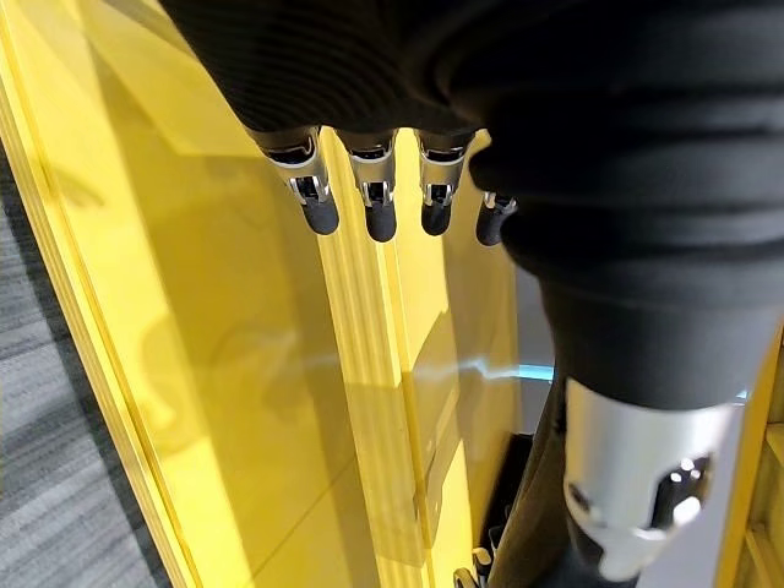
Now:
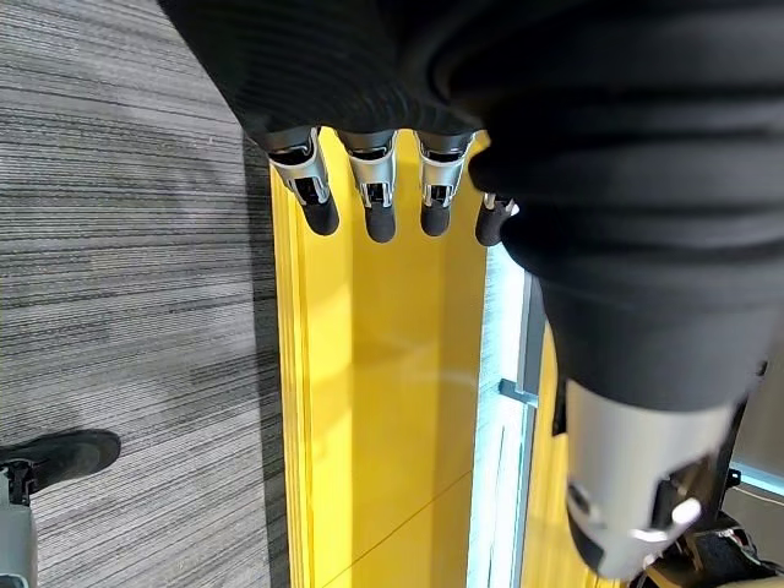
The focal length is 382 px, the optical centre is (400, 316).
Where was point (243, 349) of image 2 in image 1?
[56, 400]
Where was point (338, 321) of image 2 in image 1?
[161, 342]
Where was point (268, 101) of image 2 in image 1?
on the gripper
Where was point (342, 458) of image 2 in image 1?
[209, 482]
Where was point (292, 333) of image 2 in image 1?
[101, 371]
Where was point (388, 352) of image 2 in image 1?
[237, 358]
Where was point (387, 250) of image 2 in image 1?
[205, 252]
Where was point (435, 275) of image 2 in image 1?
[272, 266]
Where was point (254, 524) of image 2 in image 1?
[134, 579]
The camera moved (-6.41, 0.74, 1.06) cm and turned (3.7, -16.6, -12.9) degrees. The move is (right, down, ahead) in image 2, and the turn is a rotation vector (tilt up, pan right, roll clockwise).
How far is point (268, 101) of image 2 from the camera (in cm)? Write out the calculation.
In image 1: it moves with the camera, so can't triangulate
Estimated depth ≈ 8.3 cm
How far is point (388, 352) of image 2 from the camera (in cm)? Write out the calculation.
In image 1: (237, 358)
Lens distortion: small
With the camera's turn undone = (237, 358) rotated by (-3.7, 16.6, 12.9) degrees = (348, 356)
Parallax in x = 348 - 388 = -40 px
Pixels from centre = 348 - 400 = -52 px
Depth = (focal length · move right - pixels from centre · move ahead) / parallax = (382 · (-6.41) - (-52) · 1.06) / (-40) = (-2448.62 - (-55.12)) / (-40) = -2393.5 / (-40) = 59.8 cm
